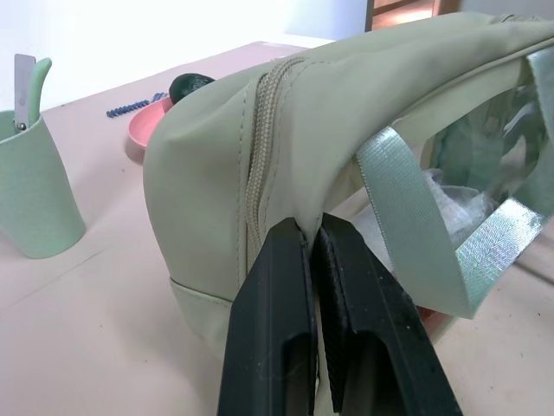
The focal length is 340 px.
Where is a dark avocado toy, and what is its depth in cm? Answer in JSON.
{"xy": [185, 84], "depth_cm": 44.2}
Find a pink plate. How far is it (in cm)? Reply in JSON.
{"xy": [143, 125], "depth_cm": 44.6}
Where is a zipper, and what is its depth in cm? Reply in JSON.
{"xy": [270, 86], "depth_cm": 10.6}
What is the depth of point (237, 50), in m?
0.80
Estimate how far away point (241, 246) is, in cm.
12.4
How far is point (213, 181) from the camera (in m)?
0.12
